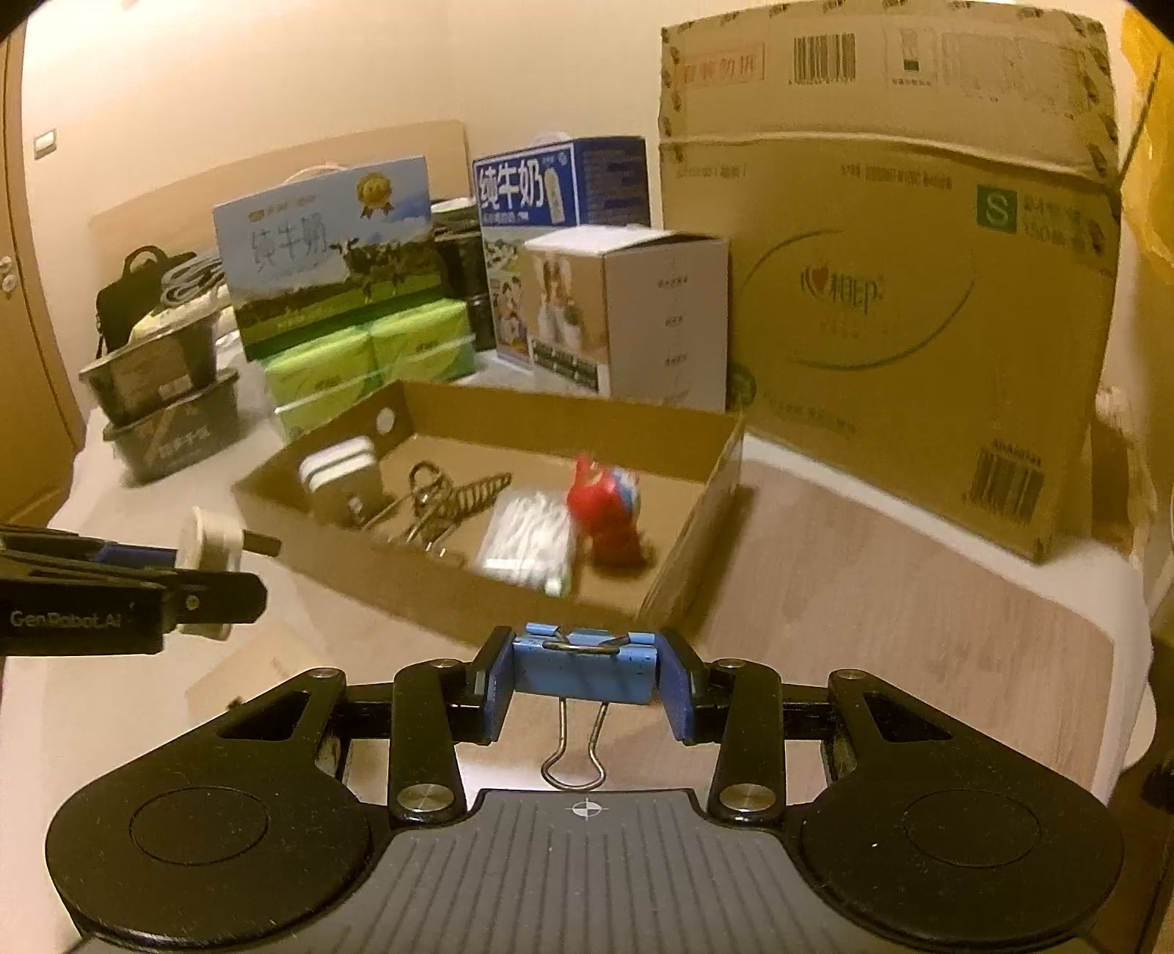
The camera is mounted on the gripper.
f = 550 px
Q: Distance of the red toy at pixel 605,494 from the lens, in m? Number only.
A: 0.31
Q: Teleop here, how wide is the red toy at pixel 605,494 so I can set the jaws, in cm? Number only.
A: 4
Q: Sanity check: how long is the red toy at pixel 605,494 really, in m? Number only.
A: 0.06
